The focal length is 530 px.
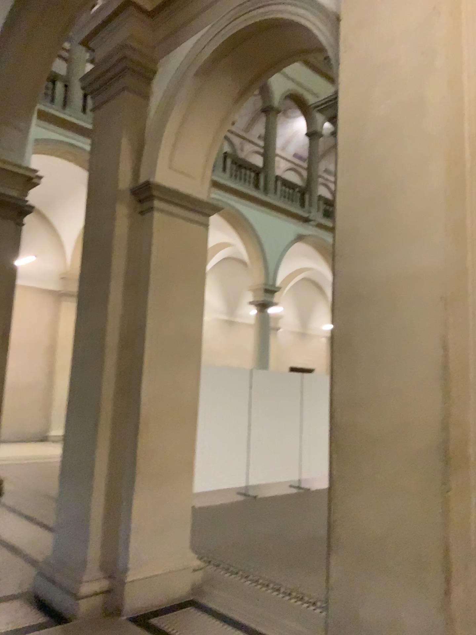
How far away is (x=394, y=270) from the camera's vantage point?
2.27 m

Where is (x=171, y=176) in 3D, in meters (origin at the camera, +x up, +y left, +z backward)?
(1.12, 0.55, -4.28)

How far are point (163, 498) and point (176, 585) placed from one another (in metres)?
0.64

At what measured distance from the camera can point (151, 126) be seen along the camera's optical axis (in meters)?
4.23

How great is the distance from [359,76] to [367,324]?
121cm

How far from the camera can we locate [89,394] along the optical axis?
3984 mm

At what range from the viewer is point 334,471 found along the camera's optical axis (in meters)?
2.34

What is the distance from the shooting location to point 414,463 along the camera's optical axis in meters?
2.10

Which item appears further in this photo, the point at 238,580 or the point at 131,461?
the point at 238,580

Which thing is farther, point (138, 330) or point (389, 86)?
point (138, 330)

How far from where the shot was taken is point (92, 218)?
440cm

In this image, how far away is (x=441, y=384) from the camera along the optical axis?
2068 mm

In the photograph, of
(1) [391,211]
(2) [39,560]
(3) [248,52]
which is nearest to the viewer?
(1) [391,211]

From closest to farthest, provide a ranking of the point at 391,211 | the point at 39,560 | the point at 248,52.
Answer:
1. the point at 391,211
2. the point at 248,52
3. the point at 39,560

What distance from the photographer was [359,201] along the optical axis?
2445 millimetres

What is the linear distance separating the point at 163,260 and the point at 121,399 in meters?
1.13

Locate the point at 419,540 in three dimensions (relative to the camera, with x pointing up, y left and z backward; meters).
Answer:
(-0.87, -0.69, -2.05)

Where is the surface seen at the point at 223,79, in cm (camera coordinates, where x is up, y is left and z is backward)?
(183, 12, -411)

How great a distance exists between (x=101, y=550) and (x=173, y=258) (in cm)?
226

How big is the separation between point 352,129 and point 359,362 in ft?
3.65

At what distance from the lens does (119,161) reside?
425 cm

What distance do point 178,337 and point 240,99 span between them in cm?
200

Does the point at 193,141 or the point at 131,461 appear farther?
the point at 193,141
